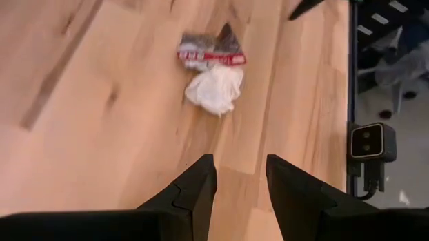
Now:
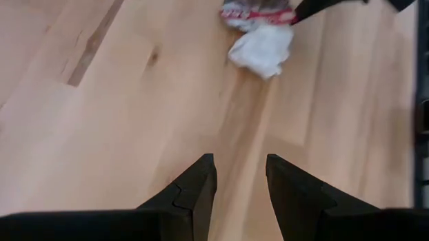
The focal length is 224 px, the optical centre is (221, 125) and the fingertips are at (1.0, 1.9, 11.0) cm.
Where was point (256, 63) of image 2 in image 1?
[211, 102]
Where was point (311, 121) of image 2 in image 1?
[261, 151]
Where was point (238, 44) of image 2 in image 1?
[195, 83]
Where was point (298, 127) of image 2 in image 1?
[251, 157]
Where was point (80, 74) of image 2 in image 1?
[35, 114]
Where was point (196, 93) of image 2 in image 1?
[154, 132]
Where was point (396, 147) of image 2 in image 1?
[334, 168]
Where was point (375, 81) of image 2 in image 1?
[317, 111]
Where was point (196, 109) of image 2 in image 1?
[155, 147]
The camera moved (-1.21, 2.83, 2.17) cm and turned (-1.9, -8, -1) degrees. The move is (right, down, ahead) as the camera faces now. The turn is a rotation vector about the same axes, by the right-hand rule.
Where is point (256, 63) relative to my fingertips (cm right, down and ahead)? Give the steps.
Match in image 1: (211, 102)
Lens distortion: small
Without the rotation = (211, 102) rotated by (1.9, 8, 1) degrees = (243, 94)
Shift in y = 94 - 63 = 31 px
Pixels from centre = 94 - 125 = -31 px
Depth = (focal length * move down - pixels from centre * move ahead) / shift = (224 * 2.83 - (-31) * 2.17) / 31 = (633.92 - (-67.27)) / 31 = 701.19 / 31 = 22.6 cm
Right of the camera = (x - centre x) * depth / focal length = (256 - 221) * 22.6 / 224 = 3.5 cm
Down from the camera = (y - centre y) * depth / focal length = (63 - 125) * 22.6 / 224 = -6.3 cm
Offset = (right, down, depth) - fingertips = (3.5, -6.3, 22.6) - (1.0, 1.9, 11.0) = (2.5, -8.2, 11.6) cm
Would the fingertips close on that exact spot? no
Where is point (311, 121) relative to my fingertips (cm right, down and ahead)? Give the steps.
Match in image 1: (261, 151)
Lens distortion: small
Without the rotation = (261, 151) rotated by (1.9, 8, 1) degrees = (294, 145)
Shift in y = 145 - 121 = 24 px
Pixels from centre = 145 - 125 = 20 px
Depth = (focal length * move down - pixels from centre * move ahead) / shift = (224 * 2.83 - 20 * 2.17) / 24 = (633.92 - 43.4) / 24 = 590.52 / 24 = 24.6 cm
Right of the camera = (x - centre x) * depth / focal length = (311 - 221) * 24.6 / 224 = 9.9 cm
Down from the camera = (y - centre y) * depth / focal length = (121 - 125) * 24.6 / 224 = -0.4 cm
Offset = (right, down, depth) - fingertips = (9.9, -0.4, 24.6) - (1.0, 1.9, 11.0) = (8.9, -2.3, 13.6) cm
Would the fingertips close on that exact spot? no
